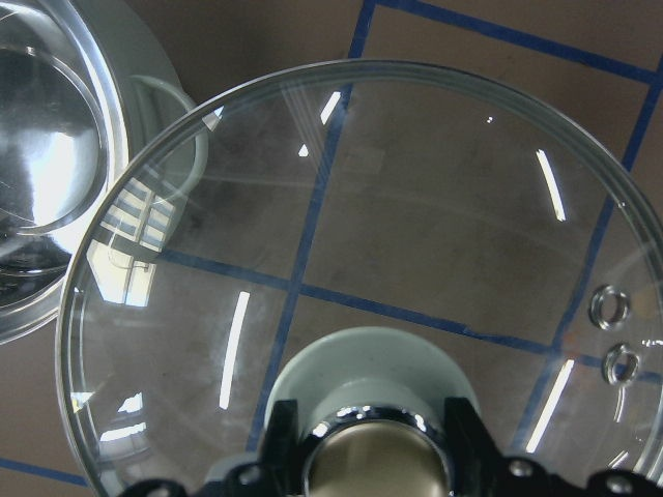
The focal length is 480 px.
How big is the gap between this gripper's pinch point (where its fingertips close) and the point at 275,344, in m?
0.203

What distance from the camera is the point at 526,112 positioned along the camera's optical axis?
19.6cm

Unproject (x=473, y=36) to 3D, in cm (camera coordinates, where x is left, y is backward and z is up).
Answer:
(-10.4, -36.7, 16.0)

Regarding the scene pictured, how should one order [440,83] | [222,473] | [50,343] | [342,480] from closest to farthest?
[342,480] < [440,83] < [222,473] < [50,343]

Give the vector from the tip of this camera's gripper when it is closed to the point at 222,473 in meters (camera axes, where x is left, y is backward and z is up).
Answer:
(0.068, -0.075, -0.052)

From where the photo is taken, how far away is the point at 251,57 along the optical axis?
0.368 metres

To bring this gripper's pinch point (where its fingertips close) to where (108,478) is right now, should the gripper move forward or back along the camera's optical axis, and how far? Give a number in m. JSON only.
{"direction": "forward", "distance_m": 0.035}

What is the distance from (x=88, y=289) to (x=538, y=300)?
1.018ft

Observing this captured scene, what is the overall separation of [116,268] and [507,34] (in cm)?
32.6

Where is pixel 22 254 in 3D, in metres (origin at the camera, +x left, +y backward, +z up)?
(0.232, -0.350, -0.007)

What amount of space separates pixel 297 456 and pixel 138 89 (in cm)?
21.2

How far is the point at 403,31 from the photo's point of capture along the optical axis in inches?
14.39

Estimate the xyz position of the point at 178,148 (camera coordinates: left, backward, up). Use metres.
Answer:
(0.066, -0.198, 0.040)

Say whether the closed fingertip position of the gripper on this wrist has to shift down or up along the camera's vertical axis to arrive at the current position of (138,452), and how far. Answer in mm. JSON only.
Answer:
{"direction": "down", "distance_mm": 31}

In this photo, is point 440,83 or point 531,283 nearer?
point 440,83

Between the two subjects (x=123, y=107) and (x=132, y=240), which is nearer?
(x=132, y=240)

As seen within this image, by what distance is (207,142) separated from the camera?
0.202m

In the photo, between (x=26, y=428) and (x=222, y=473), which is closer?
(x=222, y=473)

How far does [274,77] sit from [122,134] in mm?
104

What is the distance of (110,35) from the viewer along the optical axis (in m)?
0.252

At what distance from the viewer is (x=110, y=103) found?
0.247 meters

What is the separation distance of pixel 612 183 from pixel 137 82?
0.782 feet

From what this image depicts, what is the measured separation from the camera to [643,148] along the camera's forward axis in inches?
15.16

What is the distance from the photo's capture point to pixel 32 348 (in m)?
0.417

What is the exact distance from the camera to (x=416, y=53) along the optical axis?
0.369 m

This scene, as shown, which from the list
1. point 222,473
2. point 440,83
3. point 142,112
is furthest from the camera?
point 142,112

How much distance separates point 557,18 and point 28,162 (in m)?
0.409
